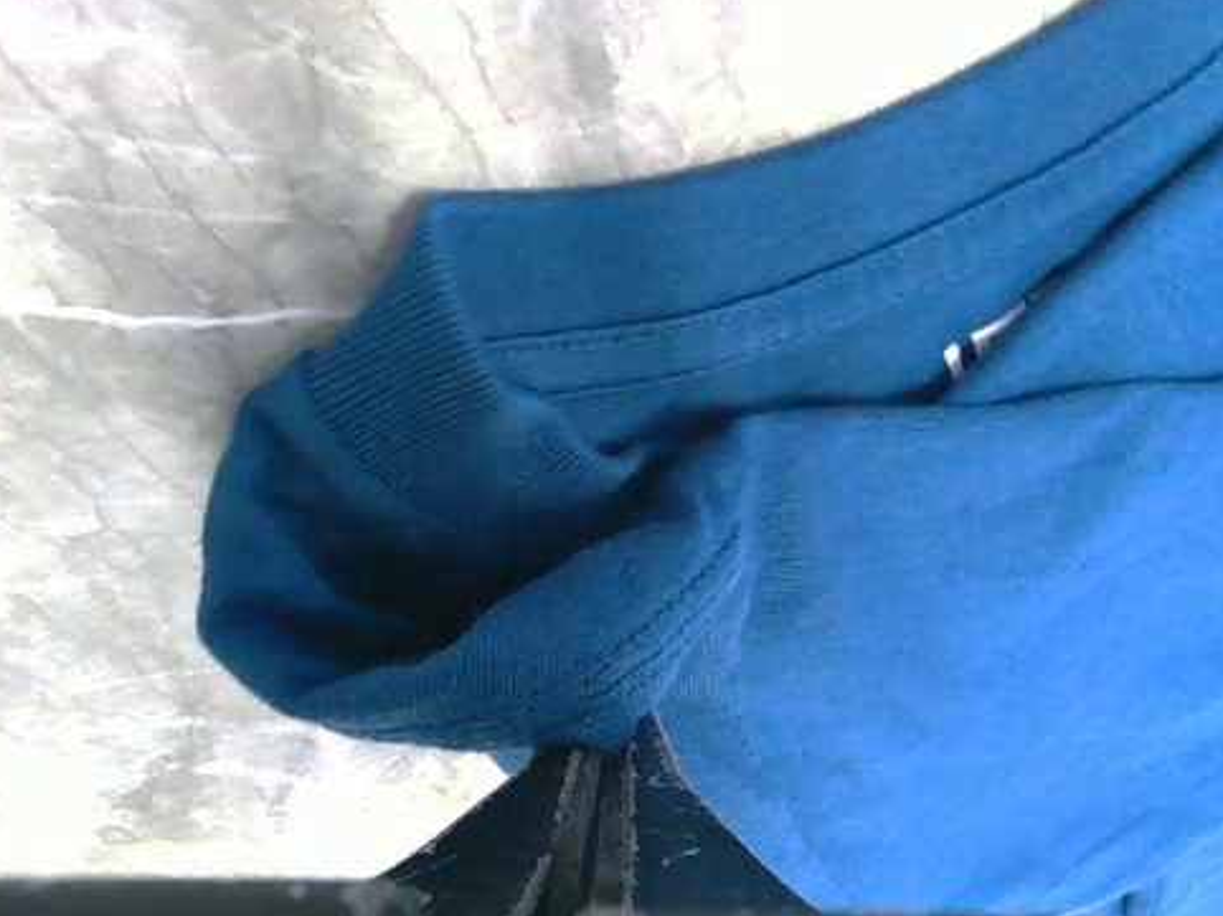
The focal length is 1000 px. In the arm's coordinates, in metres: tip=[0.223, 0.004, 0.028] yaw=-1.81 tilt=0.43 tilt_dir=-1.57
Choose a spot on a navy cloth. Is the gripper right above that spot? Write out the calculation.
Navy cloth: at (1051, 630)
Where the gripper would land: (583, 652)
Gap right in the image ≈ 0.096 m
Gap up in the image ≈ -0.026 m (measured in the arm's xy plane; from this camera angle, the point appears above the landing spot)
Image right, in the arm's axes = (cos(yaw), sin(yaw)) = (cos(-1.81), sin(-1.81)) = (-0.237, -0.972)
Image up, in the arm's axes = (-sin(yaw), cos(yaw)) = (0.972, -0.237)
Move = gap right × image right + gap up × image up = 0.096 × (-0.237, -0.972) + (-0.026) × (0.972, -0.237) = (-0.048, -0.087) m
Goal = tip + move = (0.223, 0.004) + (-0.048, -0.087) = (0.175, -0.083) m
Length of the move = √((-0.048)² + (-0.087)²) = 0.099 m
Lined up (within 0.02 m)? 0.099 ≥ 0.02, so no
